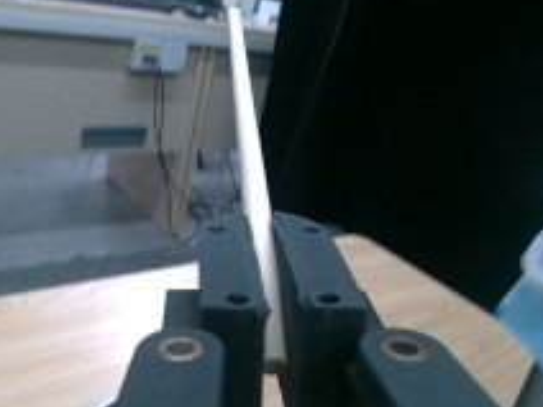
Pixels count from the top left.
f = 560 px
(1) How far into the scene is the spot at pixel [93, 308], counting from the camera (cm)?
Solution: 52
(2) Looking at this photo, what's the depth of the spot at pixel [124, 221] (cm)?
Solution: 200
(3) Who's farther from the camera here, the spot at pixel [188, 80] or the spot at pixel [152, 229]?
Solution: spot at pixel [152, 229]
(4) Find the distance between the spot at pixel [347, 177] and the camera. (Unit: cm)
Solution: 181
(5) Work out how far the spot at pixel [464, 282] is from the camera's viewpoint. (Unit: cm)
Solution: 152
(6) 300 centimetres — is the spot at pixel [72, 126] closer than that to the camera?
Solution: Yep.
